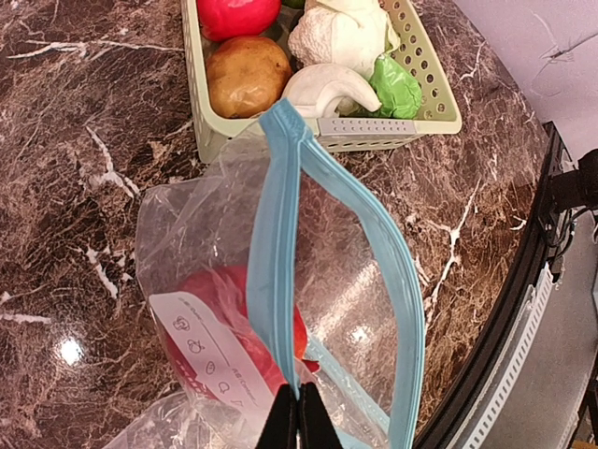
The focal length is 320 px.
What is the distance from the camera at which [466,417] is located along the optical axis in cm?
28.9

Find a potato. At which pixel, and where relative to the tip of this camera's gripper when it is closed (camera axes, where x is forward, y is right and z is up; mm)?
[248,76], offset (99, -30, 151)

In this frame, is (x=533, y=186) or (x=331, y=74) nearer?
(x=331, y=74)

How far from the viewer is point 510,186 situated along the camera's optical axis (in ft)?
1.26

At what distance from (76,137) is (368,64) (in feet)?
0.74

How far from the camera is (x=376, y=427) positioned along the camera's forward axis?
0.796 ft

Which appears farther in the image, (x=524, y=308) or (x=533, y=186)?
(x=533, y=186)

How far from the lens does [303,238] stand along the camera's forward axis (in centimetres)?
24.7

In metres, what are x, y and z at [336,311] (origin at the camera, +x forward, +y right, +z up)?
(0.247, 0.036, -0.068)

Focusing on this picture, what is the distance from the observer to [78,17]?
20.7 cm

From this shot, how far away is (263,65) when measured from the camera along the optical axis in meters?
0.20

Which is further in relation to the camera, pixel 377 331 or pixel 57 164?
pixel 377 331

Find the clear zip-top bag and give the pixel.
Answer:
(336,282)

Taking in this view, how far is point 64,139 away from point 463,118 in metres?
0.44

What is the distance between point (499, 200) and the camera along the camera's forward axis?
0.36 m

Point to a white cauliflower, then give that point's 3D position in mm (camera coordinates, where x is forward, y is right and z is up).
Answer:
[341, 38], at (192, 35, 128)

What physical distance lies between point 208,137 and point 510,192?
413 mm

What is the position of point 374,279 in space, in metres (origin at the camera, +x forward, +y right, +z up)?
(0.261, 0.070, -0.045)

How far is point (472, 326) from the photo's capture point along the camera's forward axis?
1.018ft

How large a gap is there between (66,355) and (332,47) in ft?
0.92
